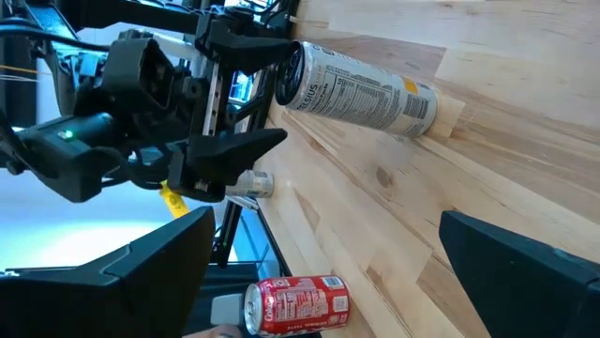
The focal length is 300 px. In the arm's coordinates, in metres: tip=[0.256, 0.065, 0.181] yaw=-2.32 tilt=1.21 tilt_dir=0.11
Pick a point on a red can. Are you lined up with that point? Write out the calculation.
Red can: pixel (296, 305)
Going straight down, the gripper lands at: (594, 238)
Offset right in the picture ≈ -0.249 m
Offset up in the picture ≈ -0.062 m
Picture right, in the arm's axes = (cos(yaw), sin(yaw)) = (cos(-2.32), sin(-2.32)) = (-0.681, -0.732)
Picture up, in the arm's axes = (-sin(yaw), cos(yaw)) = (0.732, -0.681)
Move = offset right × picture right + offset up × picture up = -0.249 × (-0.681, -0.732) + (-0.062) × (0.732, -0.681) = (0.124, 0.224) m
Target = tip + move = (0.256, 0.065) + (0.124, 0.224) = (0.380, 0.289) m
Length of the move = √(0.124² + 0.224²) = 0.256 m
Lined up (within 0.02 m)? 0.256 ≥ 0.02, so no
